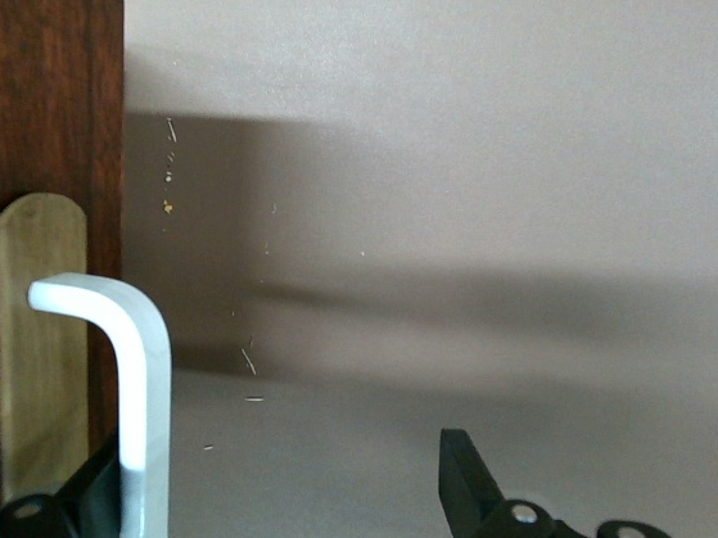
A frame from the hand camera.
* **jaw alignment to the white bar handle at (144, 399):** left 3 cm; up 3 cm
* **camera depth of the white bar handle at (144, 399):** 12 cm
